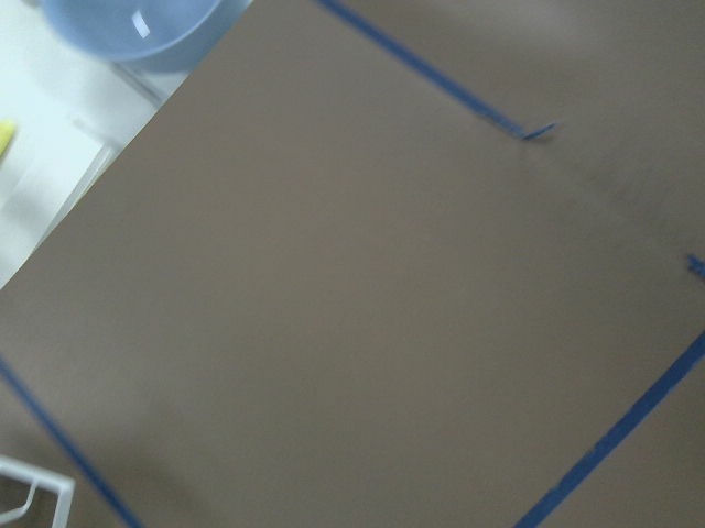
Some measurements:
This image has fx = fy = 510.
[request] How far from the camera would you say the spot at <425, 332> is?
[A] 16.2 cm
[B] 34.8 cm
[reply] B
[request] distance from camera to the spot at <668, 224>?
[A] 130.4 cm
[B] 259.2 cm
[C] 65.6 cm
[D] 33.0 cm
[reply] D
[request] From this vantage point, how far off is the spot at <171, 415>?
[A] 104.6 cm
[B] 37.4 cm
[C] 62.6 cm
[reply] B
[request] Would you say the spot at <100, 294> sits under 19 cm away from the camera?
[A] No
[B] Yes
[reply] A
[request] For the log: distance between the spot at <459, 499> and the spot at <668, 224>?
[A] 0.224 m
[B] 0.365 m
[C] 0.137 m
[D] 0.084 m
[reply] A
